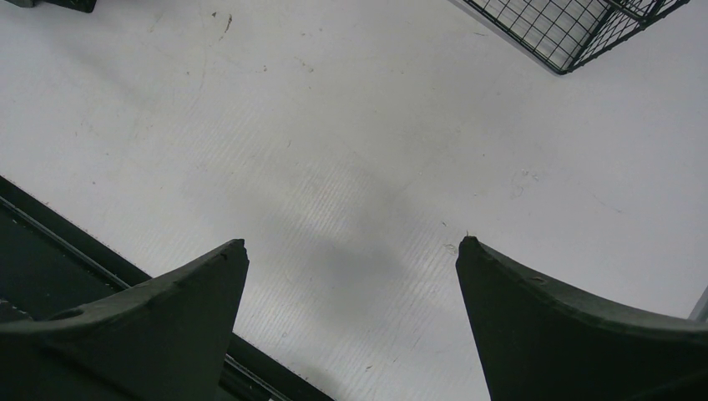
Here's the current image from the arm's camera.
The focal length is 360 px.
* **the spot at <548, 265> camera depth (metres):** 0.314
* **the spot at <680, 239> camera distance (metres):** 0.312
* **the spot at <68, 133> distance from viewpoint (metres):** 0.332
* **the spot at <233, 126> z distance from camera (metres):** 0.328
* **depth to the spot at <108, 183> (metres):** 0.329
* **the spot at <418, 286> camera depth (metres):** 0.316
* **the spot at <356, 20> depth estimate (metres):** 0.330
